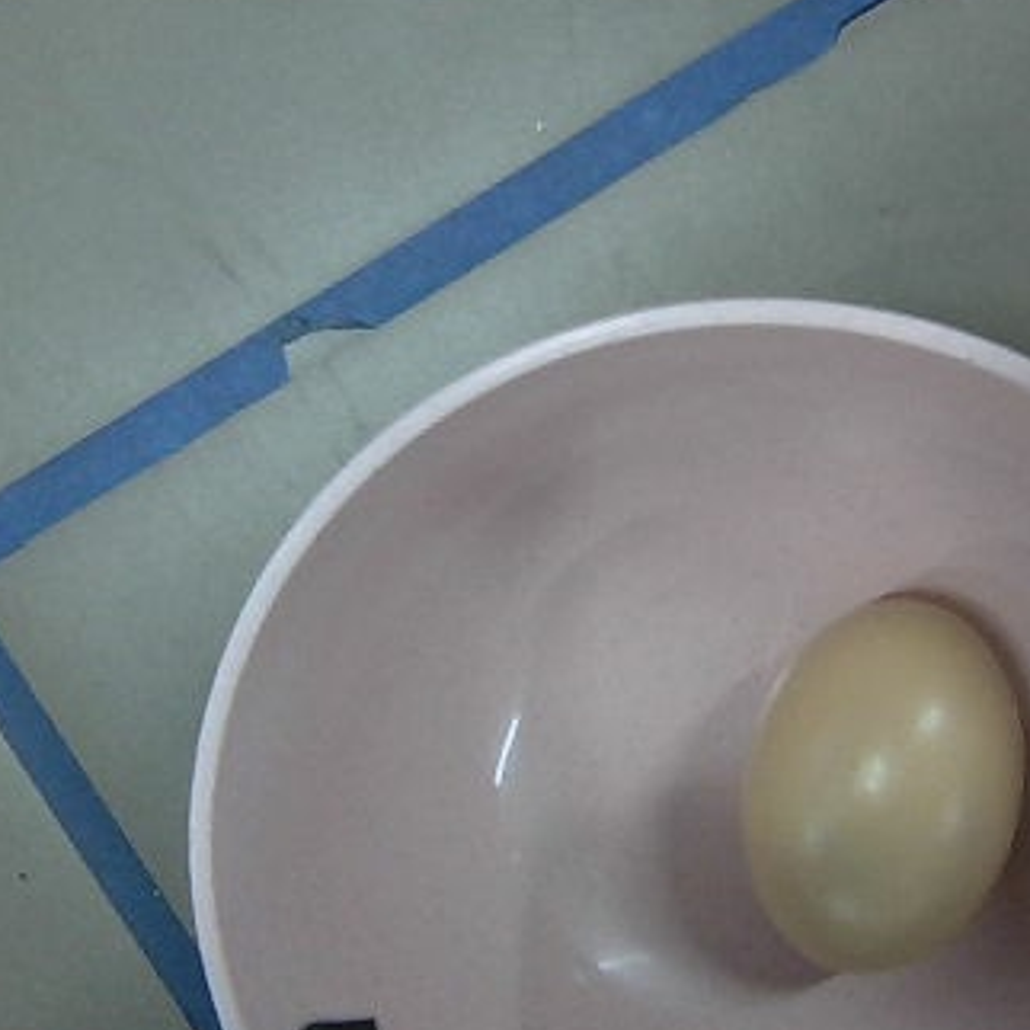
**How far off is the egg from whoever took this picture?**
The egg sits about 218 mm away.

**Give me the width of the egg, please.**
Close to 40 mm.

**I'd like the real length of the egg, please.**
Looks like 57 mm.

